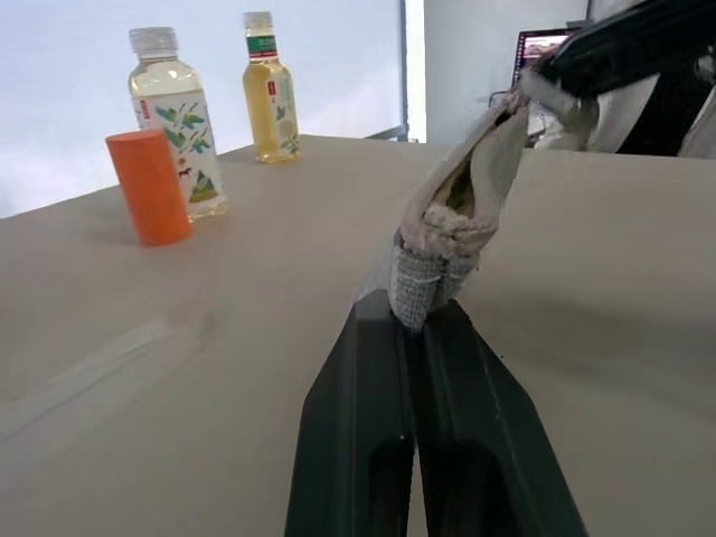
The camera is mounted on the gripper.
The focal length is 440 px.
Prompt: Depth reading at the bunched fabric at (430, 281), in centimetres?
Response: 7.3cm

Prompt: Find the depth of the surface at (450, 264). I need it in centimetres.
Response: 7.2cm

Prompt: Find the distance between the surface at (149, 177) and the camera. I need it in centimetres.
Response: 39.7cm

